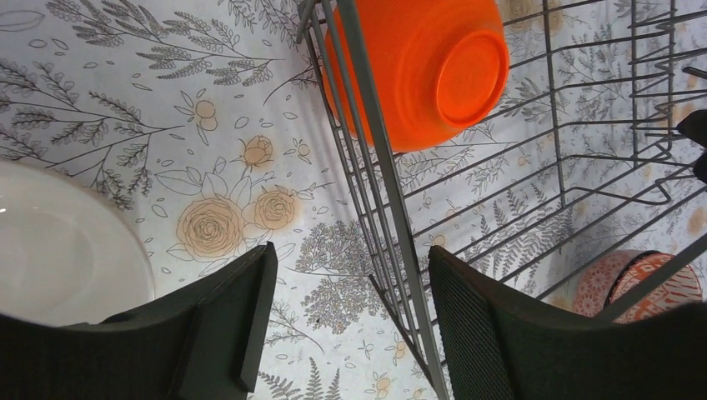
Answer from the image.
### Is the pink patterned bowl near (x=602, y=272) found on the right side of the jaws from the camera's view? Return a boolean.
true

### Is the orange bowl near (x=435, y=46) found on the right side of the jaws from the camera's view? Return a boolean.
true

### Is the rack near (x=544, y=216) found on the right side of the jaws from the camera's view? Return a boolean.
true

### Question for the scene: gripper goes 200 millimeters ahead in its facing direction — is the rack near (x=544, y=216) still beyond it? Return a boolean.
false

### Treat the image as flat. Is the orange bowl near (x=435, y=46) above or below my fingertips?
above

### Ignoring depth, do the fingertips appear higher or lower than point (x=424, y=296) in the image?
higher

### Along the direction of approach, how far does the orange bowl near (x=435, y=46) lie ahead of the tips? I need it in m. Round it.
0.08 meters

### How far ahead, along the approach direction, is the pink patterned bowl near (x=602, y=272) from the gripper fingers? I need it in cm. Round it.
9 centimeters

